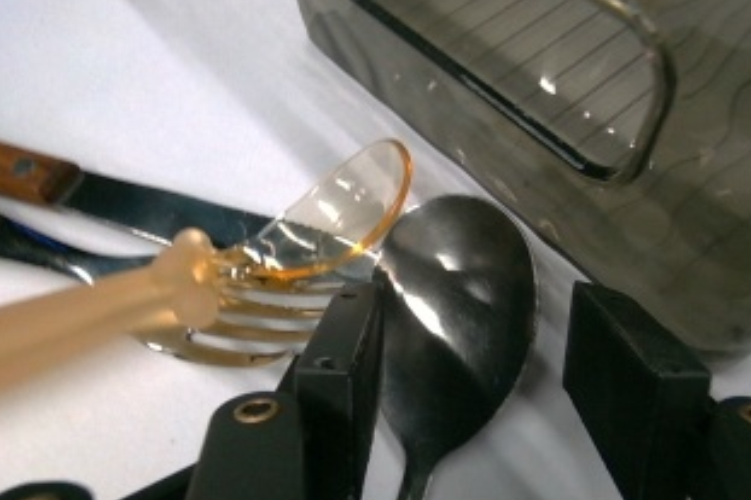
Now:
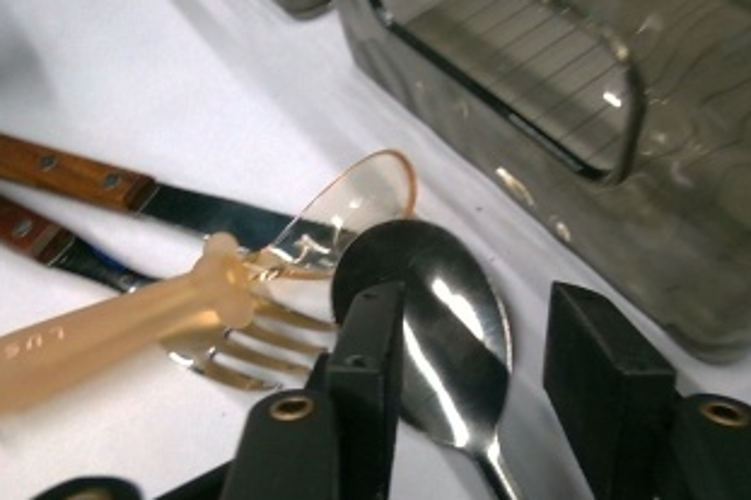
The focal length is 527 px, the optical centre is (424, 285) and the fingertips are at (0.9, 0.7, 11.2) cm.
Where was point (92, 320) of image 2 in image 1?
[28, 313]
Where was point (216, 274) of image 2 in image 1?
[180, 270]
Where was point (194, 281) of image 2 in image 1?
[155, 277]
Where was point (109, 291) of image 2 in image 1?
[51, 275]
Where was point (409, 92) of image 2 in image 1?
[376, 74]
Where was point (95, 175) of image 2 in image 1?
[2, 159]
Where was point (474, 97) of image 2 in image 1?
[457, 83]
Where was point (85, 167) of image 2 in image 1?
out of view
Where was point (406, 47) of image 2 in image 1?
[376, 23]
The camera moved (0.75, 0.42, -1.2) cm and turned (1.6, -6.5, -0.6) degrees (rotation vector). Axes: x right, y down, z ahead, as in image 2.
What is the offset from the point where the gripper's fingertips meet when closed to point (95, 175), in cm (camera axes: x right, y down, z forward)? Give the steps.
Match in image 1: (2, 159)
Lens distortion: small
With the camera's turn undone = (2, 159) rotated by (-1.6, 6.5, 0.6) degrees = (96, 180)
Disparity in y = 180 − 175 = 5 px, too small to triangulate
Depth by eye ≈ 15.9 cm
Right of the camera = (x − centre x) × depth ÷ focal length = (95 − 424) × 15.9 ÷ 527 = -9.9 cm
Down from the camera = (y − centre y) × depth ÷ focal length = (175 − 285) × 15.9 ÷ 527 = -3.3 cm
Offset = (right, down, depth) − fingertips = (-9.9, -3.3, 15.9) − (0.9, 0.7, 11.2) = (-10.8, -4.0, 4.7) cm
Would closing now pinch that exact spot? no
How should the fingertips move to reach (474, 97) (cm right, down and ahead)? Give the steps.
Match in image 1: (457, 83)
Lens distortion: small
With the camera's turn undone = (457, 83) rotated by (-1.6, 6.5, 0.6) degrees = (519, 98)
Disparity in x = 519 − 474 = 45 px
Pixels from centre = 519 − 424 = 95 px
Depth = (focal length × move right − pixels from centre × move ahead) ÷ disparity = (527 × 0.75 − 95 × (-1.2)) ÷ 45 = (395.25 − (-114)) ÷ 45 = 509.25 ÷ 45 = 11.3 cm
Right of the camera = (x − centre x) × depth ÷ focal length = (474 − 424) × 11.3 ÷ 527 = 1.1 cm
Down from the camera = (y − centre y) × depth ÷ focal length = (97 − 285) × 11.3 ÷ 527 = -4.0 cm
Offset = (right, down, depth) − fingertips = (1.1, -4.0, 11.3) − (0.9, 0.7, 11.2) = (0.2, -4.7, 0.1) cm
Would closing now pinch that exact spot? no
